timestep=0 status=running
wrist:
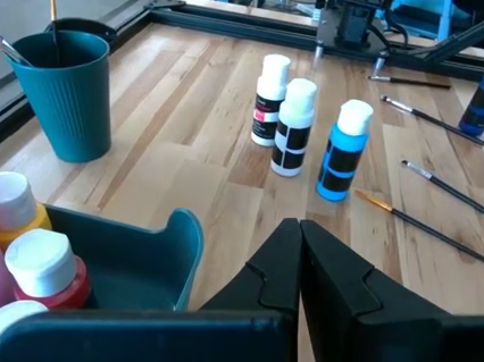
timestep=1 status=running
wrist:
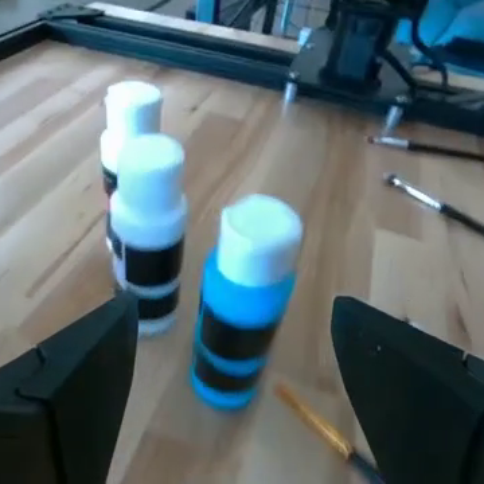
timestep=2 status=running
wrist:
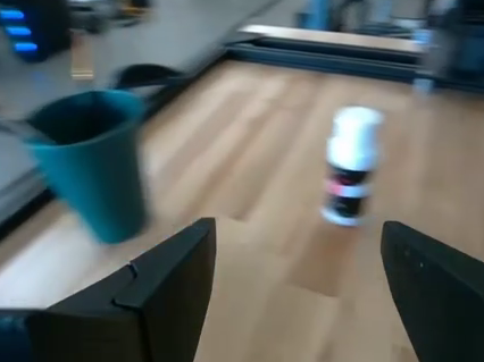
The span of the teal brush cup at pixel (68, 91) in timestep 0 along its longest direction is 11.8cm.
